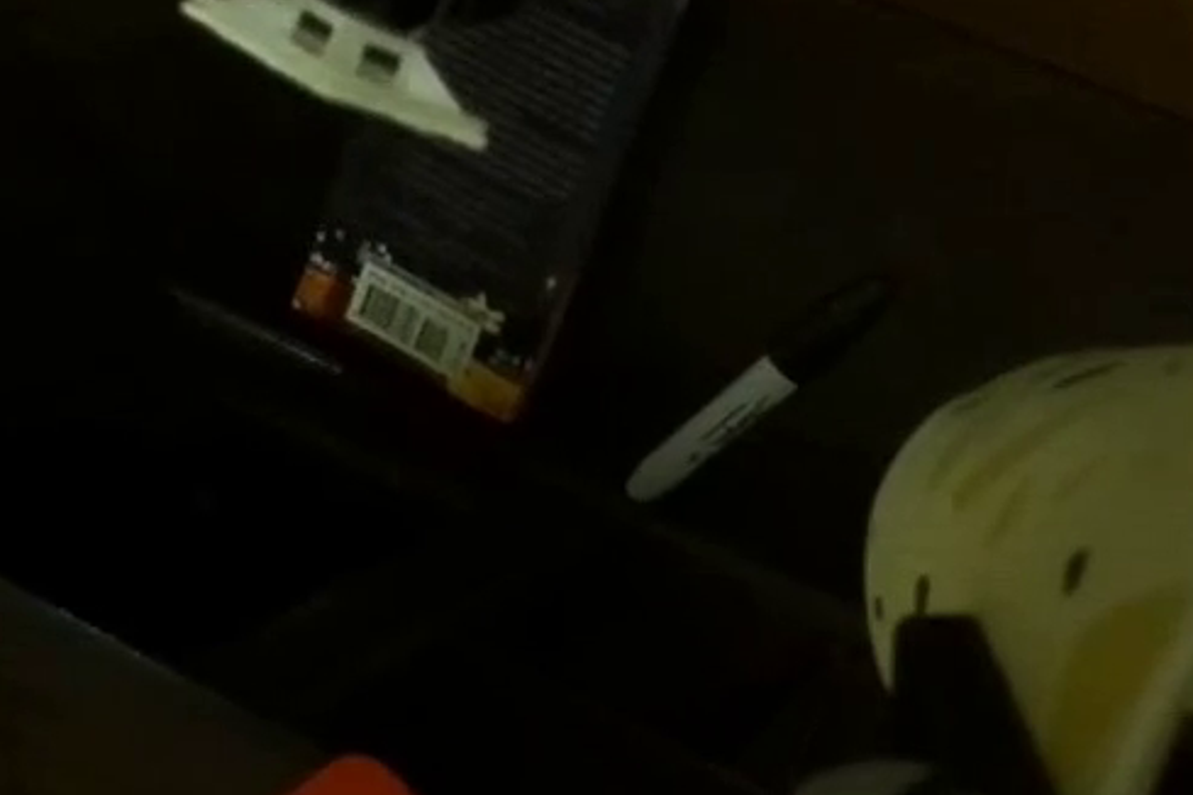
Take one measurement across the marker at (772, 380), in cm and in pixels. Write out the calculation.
True span: about 13.8 cm
Endpoints: (638, 501), (887, 278)
Span in pixels = sqrt((887 - 638)^2 + (501 - 278)^2) = 334 px
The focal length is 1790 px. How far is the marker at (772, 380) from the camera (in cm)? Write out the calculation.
Depth = focal length * true span / span in pixels = 1790 * 13.8 / 334 = 74.0 cm
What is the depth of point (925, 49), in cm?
66.0
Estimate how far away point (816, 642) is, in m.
0.73
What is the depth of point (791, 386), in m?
0.70
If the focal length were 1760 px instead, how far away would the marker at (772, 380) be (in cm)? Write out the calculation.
Depth = focal length * true span / span in pixels = 1760 * 13.8 / 334 = 72.7 cm
